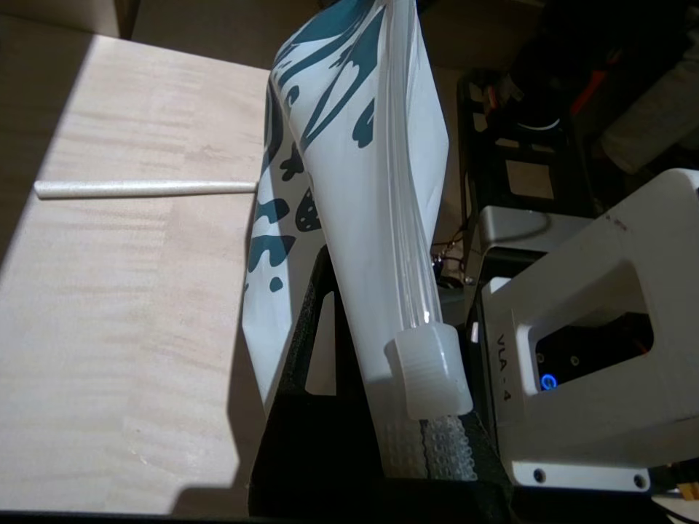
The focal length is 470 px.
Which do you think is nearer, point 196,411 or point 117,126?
point 196,411

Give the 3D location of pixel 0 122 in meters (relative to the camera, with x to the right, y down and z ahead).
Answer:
(-0.211, -0.085, 0.271)

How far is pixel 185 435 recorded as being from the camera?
0.742 feet

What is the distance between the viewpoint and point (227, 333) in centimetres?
25.5

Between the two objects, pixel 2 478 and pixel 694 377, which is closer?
pixel 2 478

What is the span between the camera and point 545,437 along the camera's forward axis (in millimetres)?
378

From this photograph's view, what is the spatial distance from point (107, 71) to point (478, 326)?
1.305ft

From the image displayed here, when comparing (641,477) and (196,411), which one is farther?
(641,477)

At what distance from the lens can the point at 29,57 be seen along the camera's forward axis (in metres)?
0.30

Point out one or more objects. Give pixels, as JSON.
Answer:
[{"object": "printed bag", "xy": [357, 181]}]

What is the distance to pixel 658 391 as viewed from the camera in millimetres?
282

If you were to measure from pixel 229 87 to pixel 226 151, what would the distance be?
0.187ft

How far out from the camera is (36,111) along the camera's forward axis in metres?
0.28

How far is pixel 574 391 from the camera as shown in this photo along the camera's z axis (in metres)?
0.35

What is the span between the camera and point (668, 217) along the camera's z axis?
0.29 m

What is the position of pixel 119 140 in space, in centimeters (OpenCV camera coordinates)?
(-14.5, -7.7, 28.9)

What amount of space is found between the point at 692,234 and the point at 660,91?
4.105 ft

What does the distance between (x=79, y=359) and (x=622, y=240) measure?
0.33 meters
